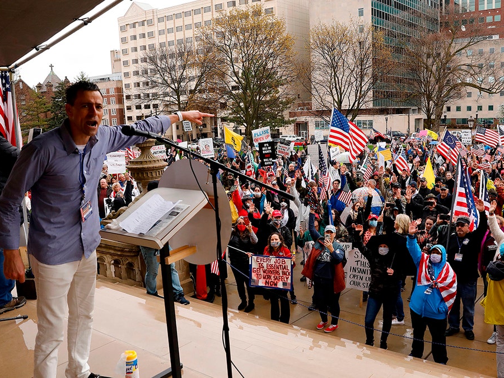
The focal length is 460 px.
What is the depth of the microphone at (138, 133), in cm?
272.5
